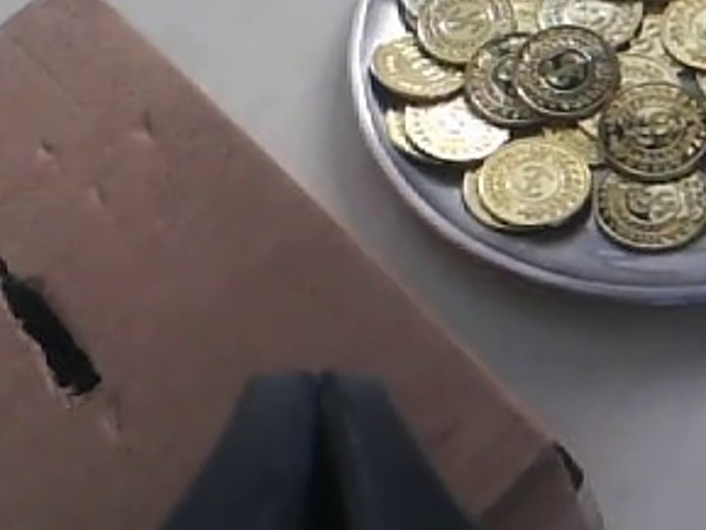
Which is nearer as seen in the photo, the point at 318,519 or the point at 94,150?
the point at 318,519

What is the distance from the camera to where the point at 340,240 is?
0.873 feet

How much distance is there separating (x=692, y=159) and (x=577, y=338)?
65 mm

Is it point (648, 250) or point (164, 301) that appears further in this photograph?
point (648, 250)

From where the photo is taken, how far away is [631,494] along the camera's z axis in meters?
0.332

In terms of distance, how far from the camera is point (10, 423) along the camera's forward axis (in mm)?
267

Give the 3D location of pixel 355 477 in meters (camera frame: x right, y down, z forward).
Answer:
(0.000, 0.016, 0.095)

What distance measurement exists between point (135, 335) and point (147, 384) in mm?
12

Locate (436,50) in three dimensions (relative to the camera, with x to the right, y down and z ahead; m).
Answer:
(0.028, -0.072, 0.399)

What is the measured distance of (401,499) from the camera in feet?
0.302

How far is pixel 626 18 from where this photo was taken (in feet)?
1.277

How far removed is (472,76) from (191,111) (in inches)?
5.09

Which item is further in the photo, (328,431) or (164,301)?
(164,301)

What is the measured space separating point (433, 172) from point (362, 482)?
0.291m

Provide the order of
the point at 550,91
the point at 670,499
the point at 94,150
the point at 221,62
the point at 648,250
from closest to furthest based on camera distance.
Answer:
the point at 94,150, the point at 670,499, the point at 648,250, the point at 550,91, the point at 221,62

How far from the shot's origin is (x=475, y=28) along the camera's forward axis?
400 mm

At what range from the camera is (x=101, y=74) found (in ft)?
1.004

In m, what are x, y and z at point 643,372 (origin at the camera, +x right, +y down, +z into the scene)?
(0.081, 0.030, 0.345)

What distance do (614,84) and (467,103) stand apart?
0.046 metres

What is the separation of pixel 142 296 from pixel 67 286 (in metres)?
0.020

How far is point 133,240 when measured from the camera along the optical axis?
11.03 inches

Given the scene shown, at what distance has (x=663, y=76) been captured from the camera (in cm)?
37.8

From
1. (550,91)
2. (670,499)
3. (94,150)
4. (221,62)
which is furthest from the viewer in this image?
(221,62)
